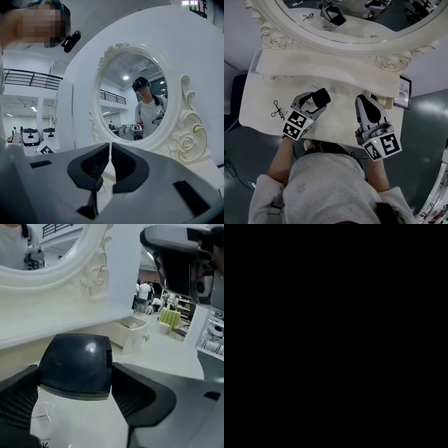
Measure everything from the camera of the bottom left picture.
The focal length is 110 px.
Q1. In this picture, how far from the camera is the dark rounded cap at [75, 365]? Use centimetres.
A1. 8.3 cm from the camera.

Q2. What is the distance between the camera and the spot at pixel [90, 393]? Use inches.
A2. The spot at pixel [90, 393] sits about 3.1 in away.

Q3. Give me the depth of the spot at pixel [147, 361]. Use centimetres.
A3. It's about 33.9 cm away.

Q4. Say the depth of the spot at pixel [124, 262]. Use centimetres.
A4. Roughly 61.1 cm.

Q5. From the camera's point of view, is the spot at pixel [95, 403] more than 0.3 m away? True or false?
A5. false

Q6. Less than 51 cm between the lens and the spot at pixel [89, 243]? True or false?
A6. true

